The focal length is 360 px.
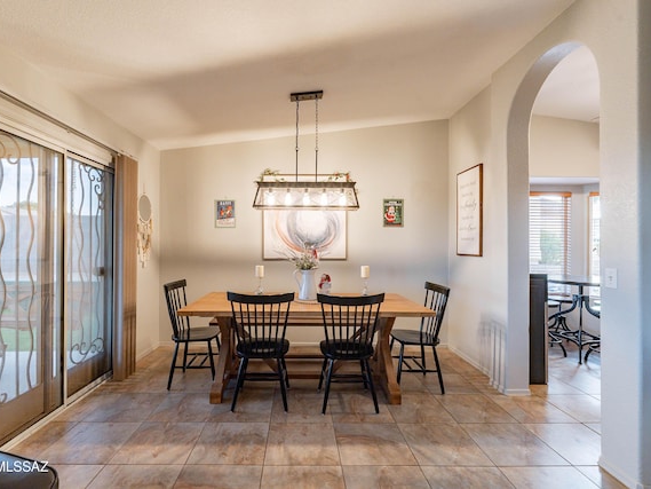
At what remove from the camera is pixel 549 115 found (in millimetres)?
4542

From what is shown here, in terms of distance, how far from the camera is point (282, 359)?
3.02 m

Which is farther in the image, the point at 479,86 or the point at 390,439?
the point at 479,86

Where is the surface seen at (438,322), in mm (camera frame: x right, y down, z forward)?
(999, 688, 3197)

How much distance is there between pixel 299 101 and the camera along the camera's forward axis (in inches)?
135

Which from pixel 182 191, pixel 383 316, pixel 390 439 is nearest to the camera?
pixel 390 439

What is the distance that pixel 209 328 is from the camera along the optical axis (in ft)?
12.2

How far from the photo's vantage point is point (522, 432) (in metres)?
2.54

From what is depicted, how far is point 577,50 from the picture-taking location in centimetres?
290

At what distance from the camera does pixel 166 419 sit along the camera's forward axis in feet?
8.62

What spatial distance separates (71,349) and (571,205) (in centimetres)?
632

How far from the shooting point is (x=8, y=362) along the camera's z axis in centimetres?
227

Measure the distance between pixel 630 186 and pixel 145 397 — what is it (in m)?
3.70

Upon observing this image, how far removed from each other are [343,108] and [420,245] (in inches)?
76.3

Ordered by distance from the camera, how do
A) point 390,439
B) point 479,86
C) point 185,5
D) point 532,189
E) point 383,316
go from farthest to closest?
point 532,189 → point 479,86 → point 383,316 → point 390,439 → point 185,5

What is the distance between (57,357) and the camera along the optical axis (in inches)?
107

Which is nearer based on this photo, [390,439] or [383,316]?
[390,439]

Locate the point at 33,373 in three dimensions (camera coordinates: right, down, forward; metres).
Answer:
(-2.08, 0.92, 2.48)

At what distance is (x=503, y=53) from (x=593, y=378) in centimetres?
318

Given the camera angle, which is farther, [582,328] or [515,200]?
[582,328]

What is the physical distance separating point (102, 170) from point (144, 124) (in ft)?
2.12

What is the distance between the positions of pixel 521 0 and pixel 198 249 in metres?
3.92

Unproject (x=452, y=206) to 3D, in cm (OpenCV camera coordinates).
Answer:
(156, -46, 445)
